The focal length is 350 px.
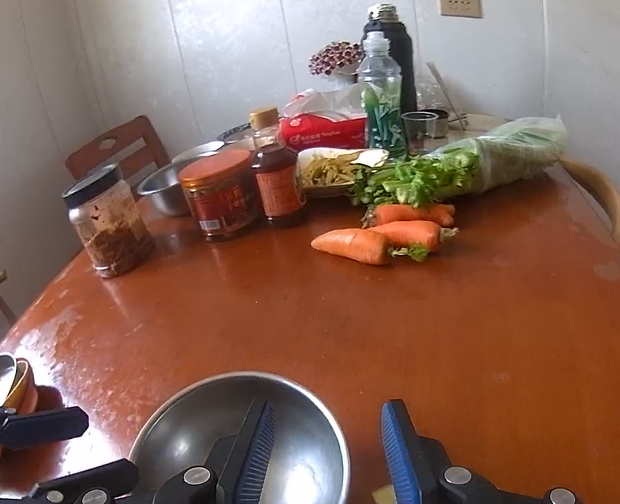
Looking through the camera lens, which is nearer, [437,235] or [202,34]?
[437,235]

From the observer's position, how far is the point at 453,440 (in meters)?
0.187

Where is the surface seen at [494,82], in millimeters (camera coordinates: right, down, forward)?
(538, -545, 887)

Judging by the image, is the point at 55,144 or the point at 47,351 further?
the point at 55,144

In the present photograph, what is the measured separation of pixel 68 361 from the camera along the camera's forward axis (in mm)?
317

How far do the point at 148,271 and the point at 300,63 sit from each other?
879mm

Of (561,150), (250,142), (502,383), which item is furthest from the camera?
(250,142)

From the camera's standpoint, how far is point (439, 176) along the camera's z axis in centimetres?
38.9

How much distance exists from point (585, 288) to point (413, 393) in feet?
0.723

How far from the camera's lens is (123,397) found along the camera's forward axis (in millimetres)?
264

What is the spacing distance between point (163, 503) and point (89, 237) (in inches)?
17.81

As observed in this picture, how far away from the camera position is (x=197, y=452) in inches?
6.76

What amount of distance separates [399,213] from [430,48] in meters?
0.814

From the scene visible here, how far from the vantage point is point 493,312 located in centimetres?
27.3

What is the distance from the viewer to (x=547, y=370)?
0.694 feet

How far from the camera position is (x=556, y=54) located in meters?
0.758

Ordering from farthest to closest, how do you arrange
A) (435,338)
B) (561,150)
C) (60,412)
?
1. (561,150)
2. (435,338)
3. (60,412)

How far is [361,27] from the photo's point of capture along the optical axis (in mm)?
912

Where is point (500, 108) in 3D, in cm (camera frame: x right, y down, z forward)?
(57.2, -47.4, 92.4)

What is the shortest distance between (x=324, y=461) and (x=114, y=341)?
283 millimetres

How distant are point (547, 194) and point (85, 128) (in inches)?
61.36

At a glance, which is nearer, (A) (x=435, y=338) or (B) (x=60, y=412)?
(B) (x=60, y=412)

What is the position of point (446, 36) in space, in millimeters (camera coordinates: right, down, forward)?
(380, -662, 857)
